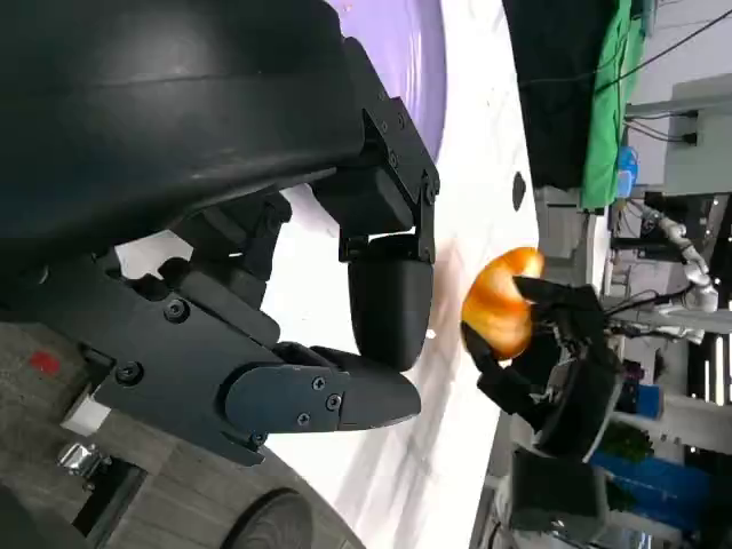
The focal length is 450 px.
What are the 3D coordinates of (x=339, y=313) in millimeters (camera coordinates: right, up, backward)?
(-21, -24, -282)

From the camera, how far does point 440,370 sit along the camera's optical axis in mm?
458

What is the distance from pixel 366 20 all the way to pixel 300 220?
13.0cm

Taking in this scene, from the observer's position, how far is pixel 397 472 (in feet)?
1.278

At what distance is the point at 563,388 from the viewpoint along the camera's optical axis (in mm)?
287

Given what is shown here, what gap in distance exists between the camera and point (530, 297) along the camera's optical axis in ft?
1.090

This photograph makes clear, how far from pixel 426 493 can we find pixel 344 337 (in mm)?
257

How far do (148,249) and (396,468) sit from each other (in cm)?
30.0

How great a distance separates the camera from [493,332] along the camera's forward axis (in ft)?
1.117

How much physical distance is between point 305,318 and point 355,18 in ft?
0.574

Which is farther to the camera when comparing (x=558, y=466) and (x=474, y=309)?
(x=474, y=309)

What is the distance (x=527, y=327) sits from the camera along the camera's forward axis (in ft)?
1.112

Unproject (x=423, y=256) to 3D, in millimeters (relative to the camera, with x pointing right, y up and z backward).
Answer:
(15, 6, -128)

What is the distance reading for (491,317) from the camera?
34.1 centimetres

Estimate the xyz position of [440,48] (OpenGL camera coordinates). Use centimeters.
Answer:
(4.9, 16.2, -31.7)

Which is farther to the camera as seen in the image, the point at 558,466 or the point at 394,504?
the point at 394,504

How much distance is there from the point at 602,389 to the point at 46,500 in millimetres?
839

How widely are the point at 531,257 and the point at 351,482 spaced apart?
0.221 meters

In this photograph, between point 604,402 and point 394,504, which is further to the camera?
point 394,504

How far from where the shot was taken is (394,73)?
0.298 meters

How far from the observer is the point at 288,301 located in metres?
0.243
